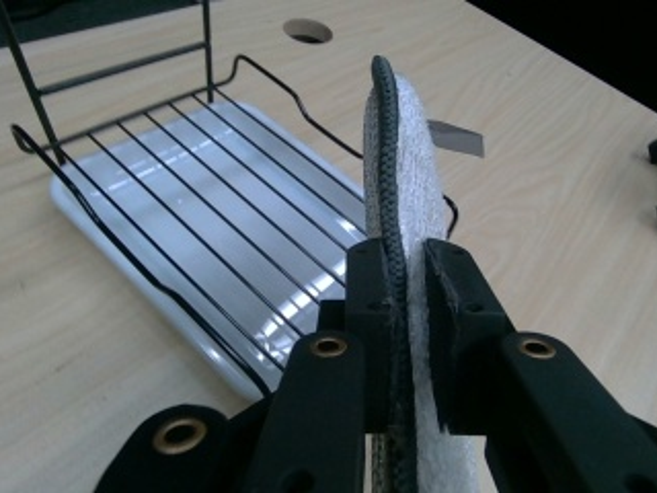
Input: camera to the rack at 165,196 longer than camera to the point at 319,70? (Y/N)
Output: N
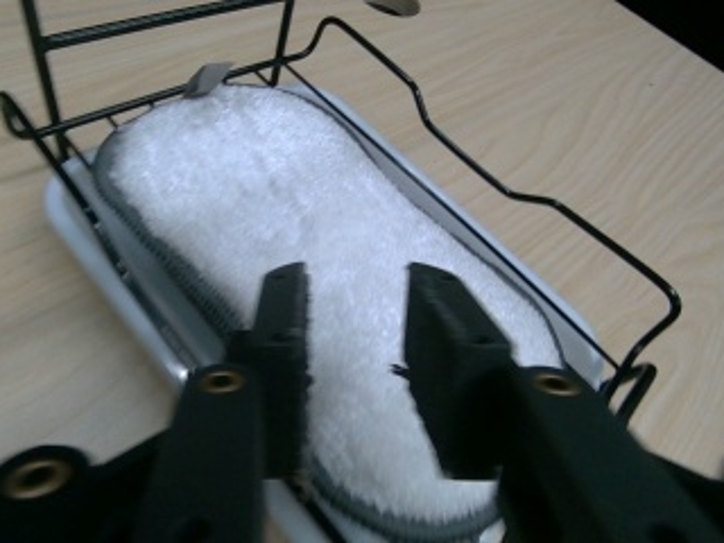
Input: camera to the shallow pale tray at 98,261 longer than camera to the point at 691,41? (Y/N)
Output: N
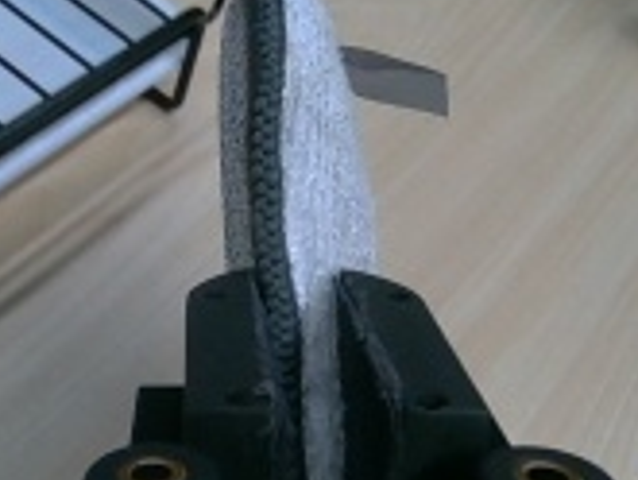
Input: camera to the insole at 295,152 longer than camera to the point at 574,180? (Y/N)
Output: N
